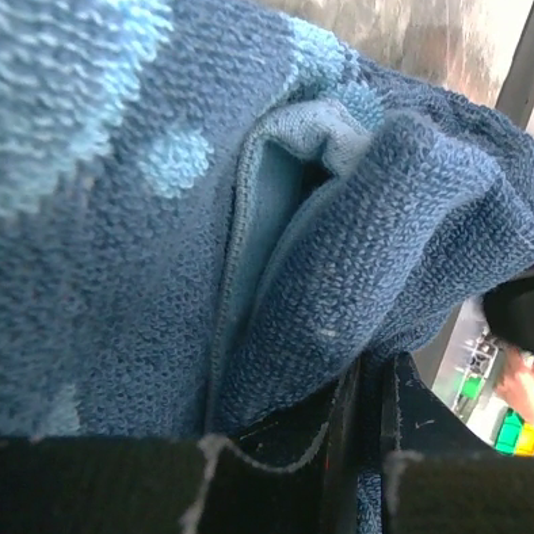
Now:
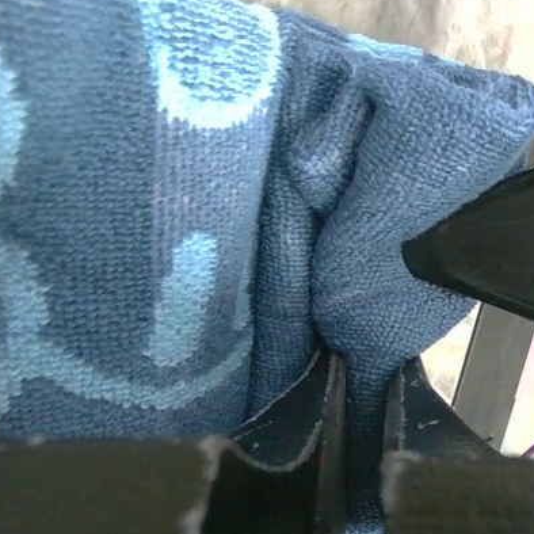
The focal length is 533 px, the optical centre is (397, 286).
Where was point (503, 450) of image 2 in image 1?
on the gripper
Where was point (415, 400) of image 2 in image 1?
on the gripper
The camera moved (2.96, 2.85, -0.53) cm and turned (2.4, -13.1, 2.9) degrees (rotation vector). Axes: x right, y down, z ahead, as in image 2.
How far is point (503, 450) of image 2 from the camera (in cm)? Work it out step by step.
In image 1: it moves with the camera, so can't triangulate
Depth ≈ 3.4 cm
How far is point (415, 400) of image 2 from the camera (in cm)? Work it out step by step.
In image 1: it moves with the camera, so can't triangulate
Depth ≈ 9.8 cm
